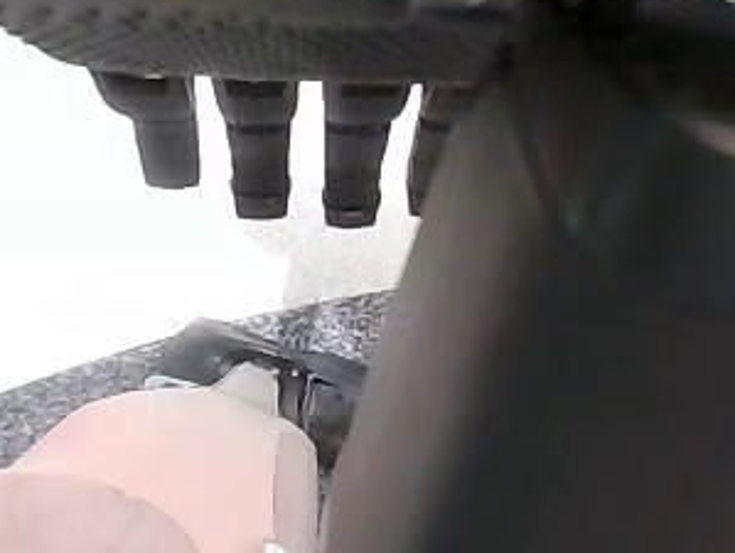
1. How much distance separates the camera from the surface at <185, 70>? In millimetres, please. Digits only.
97
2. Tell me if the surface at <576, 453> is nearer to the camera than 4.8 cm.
no
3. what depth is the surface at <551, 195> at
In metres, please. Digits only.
0.072
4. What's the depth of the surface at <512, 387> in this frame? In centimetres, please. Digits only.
8.4
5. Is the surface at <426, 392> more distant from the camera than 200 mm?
no
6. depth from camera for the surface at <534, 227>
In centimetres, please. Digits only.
7.5
